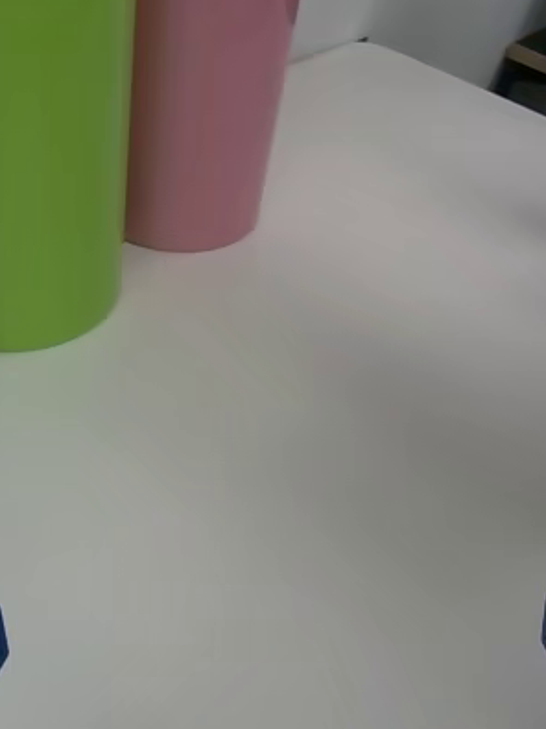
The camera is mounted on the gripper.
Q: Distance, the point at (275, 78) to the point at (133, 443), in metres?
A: 0.277 m
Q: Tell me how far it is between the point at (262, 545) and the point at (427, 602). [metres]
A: 0.091 m
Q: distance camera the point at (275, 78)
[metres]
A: 0.519 m
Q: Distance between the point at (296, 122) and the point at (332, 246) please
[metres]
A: 0.224 m
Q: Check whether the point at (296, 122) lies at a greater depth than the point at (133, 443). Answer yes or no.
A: yes
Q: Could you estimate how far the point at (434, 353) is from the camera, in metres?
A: 0.526 m
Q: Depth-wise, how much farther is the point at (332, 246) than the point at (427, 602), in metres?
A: 0.244 m
